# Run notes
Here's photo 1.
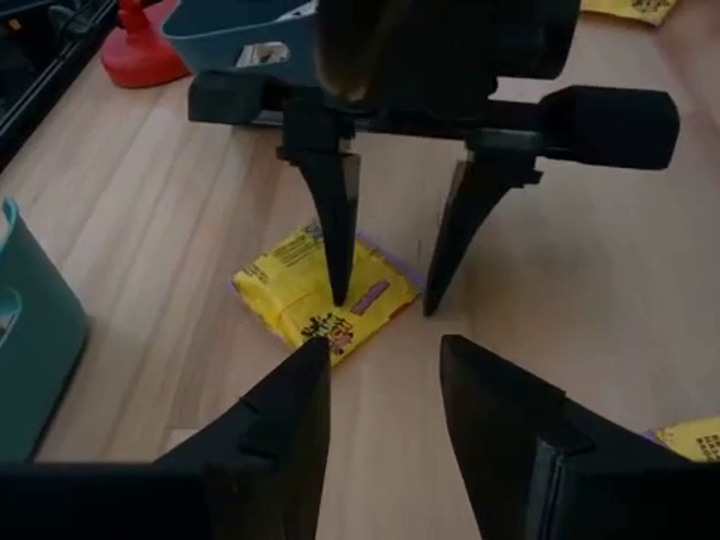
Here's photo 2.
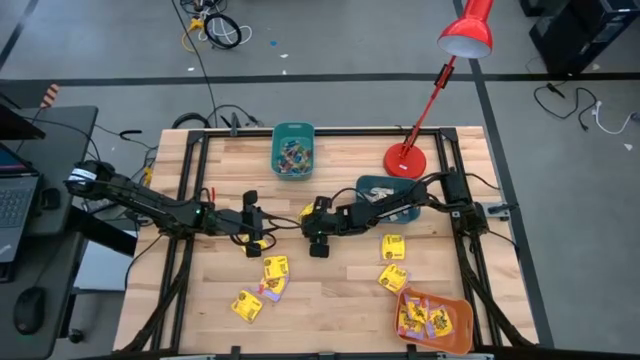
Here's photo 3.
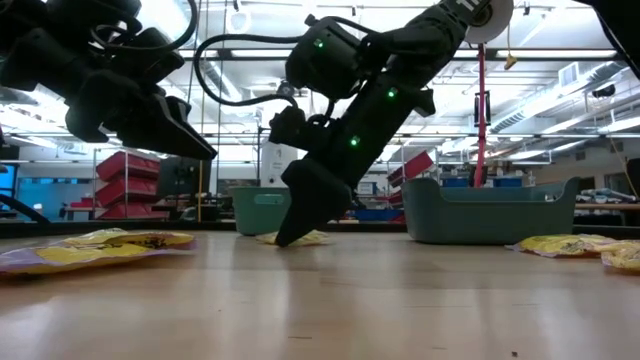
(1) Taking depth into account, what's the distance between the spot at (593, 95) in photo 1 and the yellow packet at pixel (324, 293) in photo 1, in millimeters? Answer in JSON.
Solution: {"estimate_mm": 138}
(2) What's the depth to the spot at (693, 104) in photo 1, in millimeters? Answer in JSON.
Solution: {"estimate_mm": 283}
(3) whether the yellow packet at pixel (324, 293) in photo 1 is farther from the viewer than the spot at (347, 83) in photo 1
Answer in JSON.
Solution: {"estimate": true}
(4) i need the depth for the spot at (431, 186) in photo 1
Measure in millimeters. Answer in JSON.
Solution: {"estimate_mm": 286}
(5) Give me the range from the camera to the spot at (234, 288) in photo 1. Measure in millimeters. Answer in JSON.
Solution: {"estimate_mm": 266}
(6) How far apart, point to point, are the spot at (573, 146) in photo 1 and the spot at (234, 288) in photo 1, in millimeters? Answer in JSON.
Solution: {"estimate_mm": 179}
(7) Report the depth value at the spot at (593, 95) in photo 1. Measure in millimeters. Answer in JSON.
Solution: {"estimate_mm": 179}
